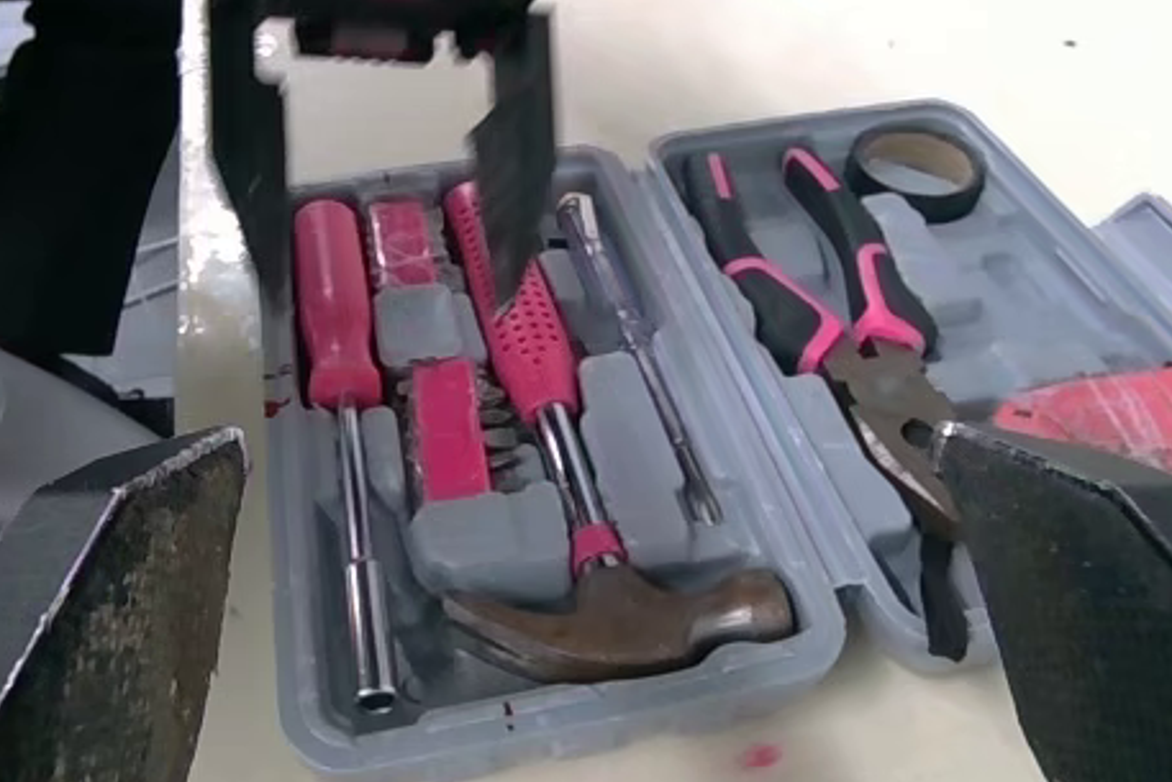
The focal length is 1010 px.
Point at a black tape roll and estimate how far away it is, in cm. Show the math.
Location: (891, 147)
Endpoints: (855, 144), (980, 192)
Apparent span = √((980 - 855)² + (192 - 144)²) = 134 px
Actual span ≈ 4.2 cm
Distance = focal length · actual span / apparent span = 1010 · 4.2 / 134 = 31.7 cm
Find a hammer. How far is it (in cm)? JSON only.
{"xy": [629, 626], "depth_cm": 21.7}
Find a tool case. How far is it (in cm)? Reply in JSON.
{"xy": [1045, 301], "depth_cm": 28.6}
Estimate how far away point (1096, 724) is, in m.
0.075
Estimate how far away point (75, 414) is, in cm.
43.9
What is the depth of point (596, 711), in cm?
20.8
